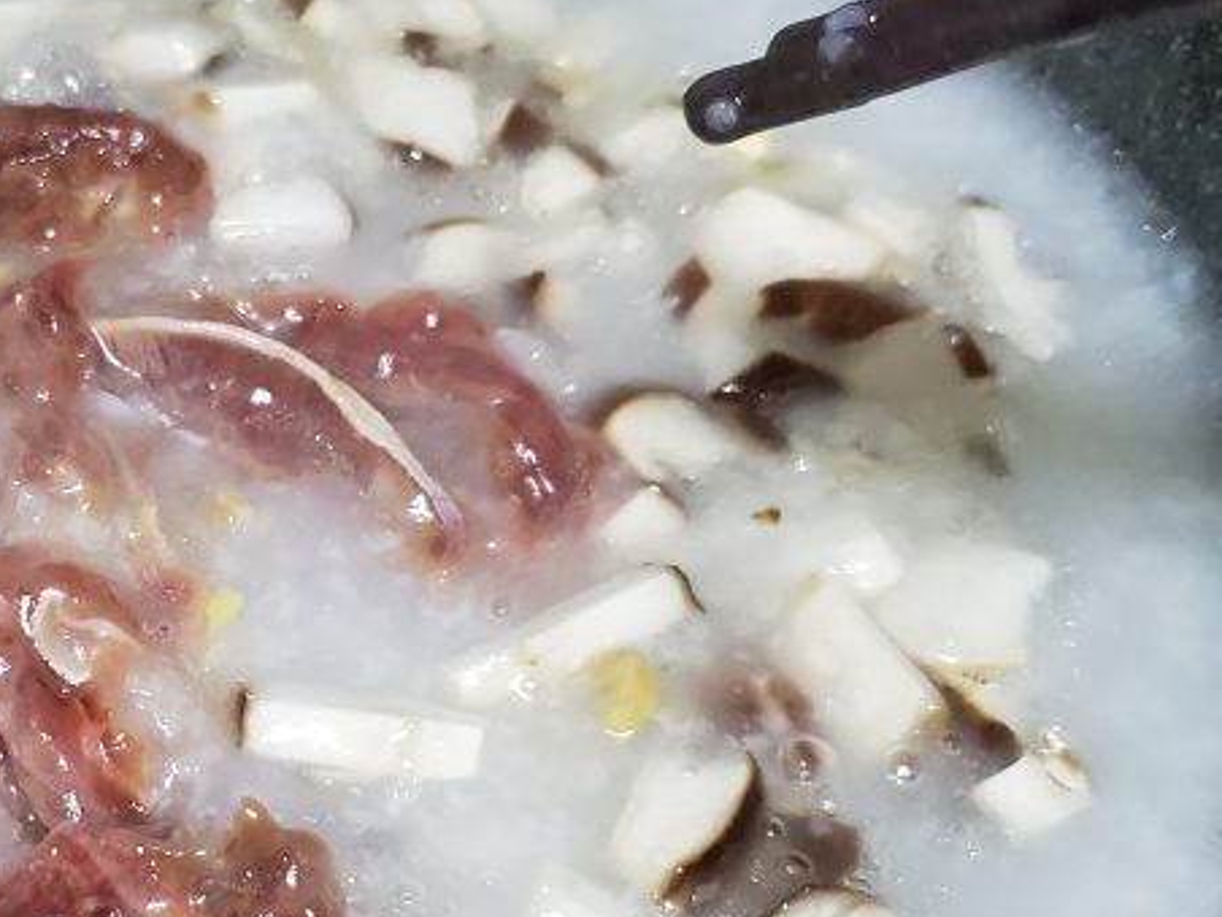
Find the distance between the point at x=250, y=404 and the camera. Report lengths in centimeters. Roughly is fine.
About 49 centimeters.
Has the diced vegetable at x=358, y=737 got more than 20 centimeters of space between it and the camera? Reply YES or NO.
YES.
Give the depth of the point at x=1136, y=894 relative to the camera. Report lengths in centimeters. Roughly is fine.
About 46 centimeters.
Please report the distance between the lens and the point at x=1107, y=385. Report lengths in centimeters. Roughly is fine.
About 51 centimeters.
